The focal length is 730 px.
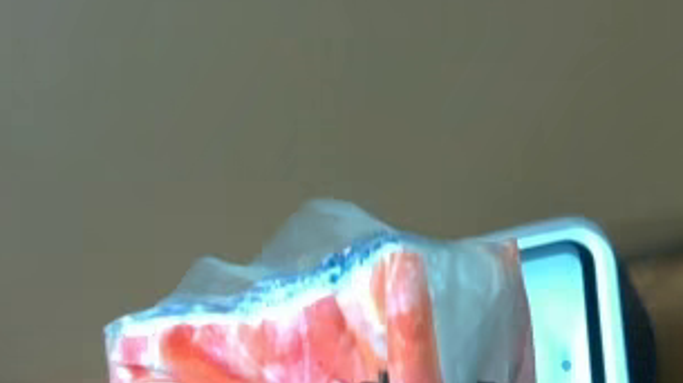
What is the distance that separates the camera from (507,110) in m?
0.352

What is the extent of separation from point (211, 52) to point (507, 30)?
15.4cm

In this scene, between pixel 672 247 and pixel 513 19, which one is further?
pixel 672 247

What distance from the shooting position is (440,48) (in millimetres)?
337

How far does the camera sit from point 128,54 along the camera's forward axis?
401 millimetres

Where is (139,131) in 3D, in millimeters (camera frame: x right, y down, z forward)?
(-116, -36, 444)

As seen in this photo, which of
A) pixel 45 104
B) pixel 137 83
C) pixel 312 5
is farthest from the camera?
pixel 45 104

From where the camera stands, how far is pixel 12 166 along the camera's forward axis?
1.667 feet

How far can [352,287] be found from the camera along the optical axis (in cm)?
9.2

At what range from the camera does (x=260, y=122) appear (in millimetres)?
409

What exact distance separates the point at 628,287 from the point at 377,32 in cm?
16.7

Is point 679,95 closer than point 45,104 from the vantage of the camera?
Yes

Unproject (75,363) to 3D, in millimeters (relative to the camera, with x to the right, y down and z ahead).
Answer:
(-239, 156, 705)

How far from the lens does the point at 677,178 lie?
0.349 m

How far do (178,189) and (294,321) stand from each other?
15.22 inches

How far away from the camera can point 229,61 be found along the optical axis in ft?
1.257

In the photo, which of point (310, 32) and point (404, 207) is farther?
point (404, 207)

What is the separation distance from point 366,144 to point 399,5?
0.303ft

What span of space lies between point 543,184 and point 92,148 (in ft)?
0.903

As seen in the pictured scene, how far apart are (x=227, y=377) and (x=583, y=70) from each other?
0.260m

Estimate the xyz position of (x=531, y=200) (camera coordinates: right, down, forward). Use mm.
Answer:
(105, 5, 392)

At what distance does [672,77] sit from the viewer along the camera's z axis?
0.310 metres

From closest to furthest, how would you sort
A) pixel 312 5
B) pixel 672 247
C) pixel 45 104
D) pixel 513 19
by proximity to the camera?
pixel 513 19 → pixel 312 5 → pixel 672 247 → pixel 45 104
